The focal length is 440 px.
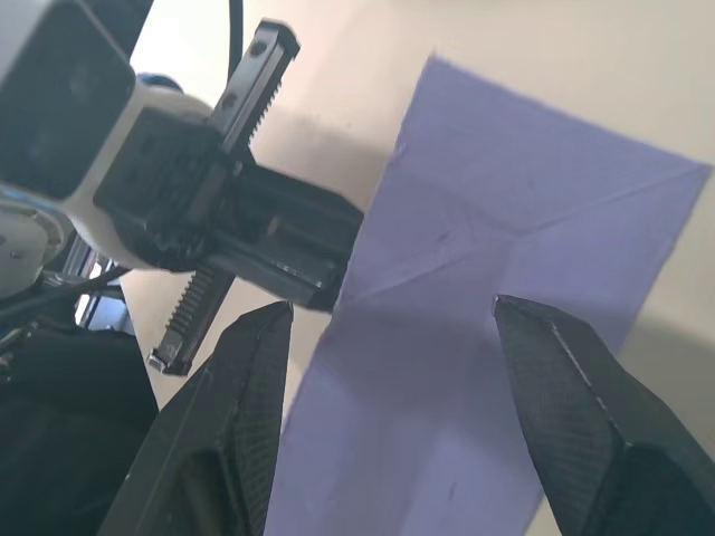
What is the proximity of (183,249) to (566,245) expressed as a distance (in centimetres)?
10.1

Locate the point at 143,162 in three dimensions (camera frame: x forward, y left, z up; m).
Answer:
(0.115, 0.057, 0.027)

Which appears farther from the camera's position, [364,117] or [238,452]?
[364,117]

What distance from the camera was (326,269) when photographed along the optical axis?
0.114 meters

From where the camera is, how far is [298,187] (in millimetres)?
128

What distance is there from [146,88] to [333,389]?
3.72 inches

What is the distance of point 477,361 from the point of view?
106 mm

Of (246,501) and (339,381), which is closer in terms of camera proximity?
(246,501)

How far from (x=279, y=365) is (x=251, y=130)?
0.075m

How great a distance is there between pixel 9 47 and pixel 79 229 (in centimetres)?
6.0

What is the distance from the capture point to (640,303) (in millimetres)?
98

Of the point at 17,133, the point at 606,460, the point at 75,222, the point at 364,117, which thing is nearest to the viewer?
the point at 606,460

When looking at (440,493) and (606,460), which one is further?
(440,493)

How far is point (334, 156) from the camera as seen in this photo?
20.1 cm

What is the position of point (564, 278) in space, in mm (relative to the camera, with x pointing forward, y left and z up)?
(103, -49, -4)

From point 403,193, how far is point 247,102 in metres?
0.055

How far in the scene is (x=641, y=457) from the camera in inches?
2.20

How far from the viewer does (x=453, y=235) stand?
111 mm

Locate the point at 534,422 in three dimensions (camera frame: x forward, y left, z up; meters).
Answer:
(0.077, -0.031, -0.028)

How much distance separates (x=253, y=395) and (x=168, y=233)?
66 millimetres

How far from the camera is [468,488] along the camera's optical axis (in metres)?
0.100

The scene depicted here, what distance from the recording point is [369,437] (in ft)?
0.360

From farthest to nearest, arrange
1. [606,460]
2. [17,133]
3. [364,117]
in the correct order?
[364,117] > [17,133] > [606,460]
